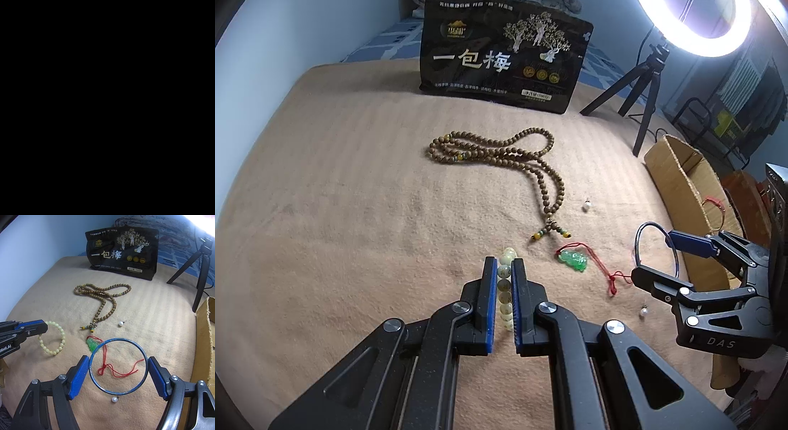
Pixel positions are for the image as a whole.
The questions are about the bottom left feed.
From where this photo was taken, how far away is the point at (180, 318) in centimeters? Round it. 18
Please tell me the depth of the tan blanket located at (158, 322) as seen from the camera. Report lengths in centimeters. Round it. 18
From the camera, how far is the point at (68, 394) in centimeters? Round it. 6
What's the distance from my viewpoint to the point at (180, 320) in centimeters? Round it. 18
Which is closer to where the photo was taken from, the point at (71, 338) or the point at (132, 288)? point at (71, 338)
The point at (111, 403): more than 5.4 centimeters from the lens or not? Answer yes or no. Yes.
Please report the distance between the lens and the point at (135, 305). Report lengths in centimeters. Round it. 22
